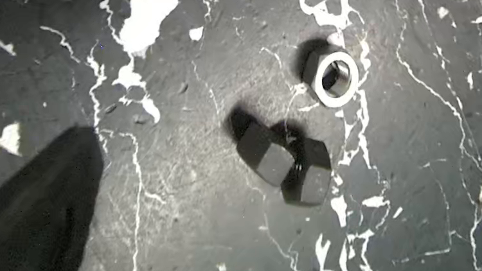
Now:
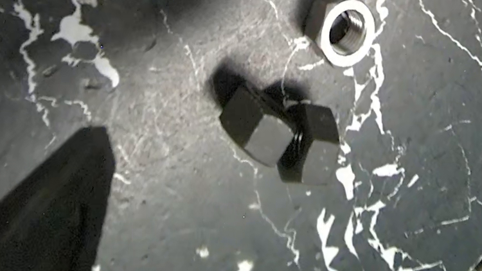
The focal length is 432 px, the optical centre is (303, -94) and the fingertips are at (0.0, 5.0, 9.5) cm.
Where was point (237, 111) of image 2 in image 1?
[250, 142]
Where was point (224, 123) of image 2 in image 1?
[239, 154]
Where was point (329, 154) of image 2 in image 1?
[323, 178]
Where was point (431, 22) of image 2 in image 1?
[407, 72]
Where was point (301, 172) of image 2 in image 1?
[300, 192]
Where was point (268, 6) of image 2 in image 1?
[273, 58]
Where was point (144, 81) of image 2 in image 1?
[178, 118]
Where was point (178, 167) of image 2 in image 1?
[203, 191]
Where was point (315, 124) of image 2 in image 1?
[311, 153]
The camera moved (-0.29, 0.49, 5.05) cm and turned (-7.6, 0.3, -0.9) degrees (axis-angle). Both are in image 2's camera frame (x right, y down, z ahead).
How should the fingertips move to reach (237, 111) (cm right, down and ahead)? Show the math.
In image 1: (250, 142)
Lens distortion: small, but non-square pixels can throw off triangulation
Depth ≈ 13.9 cm
Right of the camera ≈ -2.1 cm
Down from the camera ≈ 6.2 cm
Offset = (right, down, depth) - fingertips = (-2.1, 6.2, 13.9) - (0.0, 5.0, 9.5) = (-2.1, 1.2, 4.4) cm
Between the fingers? no
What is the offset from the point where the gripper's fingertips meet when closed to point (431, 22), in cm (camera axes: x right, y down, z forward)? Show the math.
In image 1: (407, 72)
Lens distortion: small
With the camera's turn undone = (407, 72) rotated by (7.6, -0.3, 0.9) degrees = (398, 10)
Disparity in x = 398 - 431 = -33 px
Pixels from centre = 398 - 303 = 95 px
Depth = (focal length × move right - pixels from centre × move ahead) / disparity = (432 × (-0.29) - 95 × 5.05) / (-33) = (-125.28 - 479.75) / (-33) = -605.03 / (-33) = 18.3 cm
Right of the camera ≈ 5.4 cm
Down from the camera ≈ 4.6 cm
Offset = (right, down, depth) - fingertips = (5.4, 4.6, 18.3) - (0.0, 5.0, 9.5) = (5.4, -0.4, 8.8) cm
Between the fingers? no
